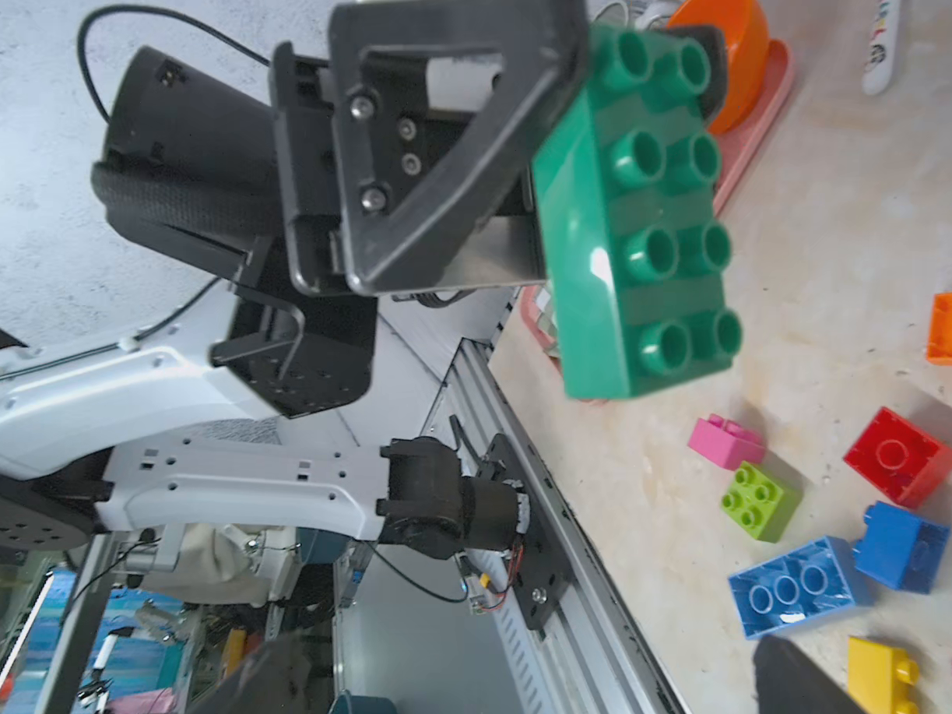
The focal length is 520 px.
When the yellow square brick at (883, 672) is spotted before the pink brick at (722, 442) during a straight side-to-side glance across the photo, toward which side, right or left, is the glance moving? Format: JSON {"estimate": "left"}
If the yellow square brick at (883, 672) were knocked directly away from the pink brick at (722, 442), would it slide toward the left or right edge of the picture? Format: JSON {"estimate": "right"}
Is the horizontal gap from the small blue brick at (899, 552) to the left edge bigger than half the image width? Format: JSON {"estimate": "yes"}
